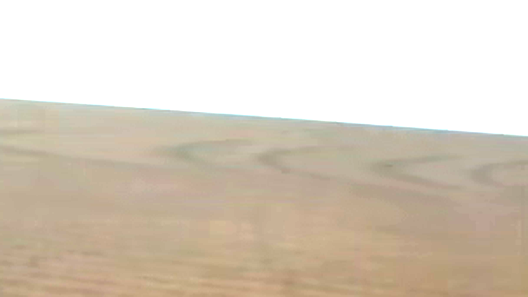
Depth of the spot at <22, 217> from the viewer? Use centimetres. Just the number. 40.9
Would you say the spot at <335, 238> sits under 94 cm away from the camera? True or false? true
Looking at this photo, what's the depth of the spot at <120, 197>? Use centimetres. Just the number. 44.9
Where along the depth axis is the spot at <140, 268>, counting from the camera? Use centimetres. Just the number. 37.2
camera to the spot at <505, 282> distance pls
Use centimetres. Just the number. 40.3
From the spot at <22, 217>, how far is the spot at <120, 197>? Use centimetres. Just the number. 7.8
